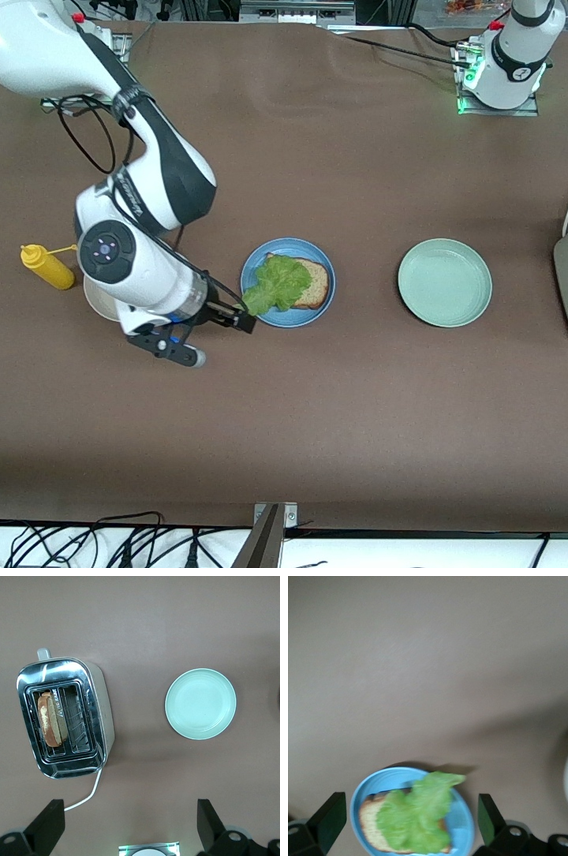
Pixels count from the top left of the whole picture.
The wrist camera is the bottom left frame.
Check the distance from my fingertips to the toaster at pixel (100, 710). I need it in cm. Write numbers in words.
thirty-three centimetres
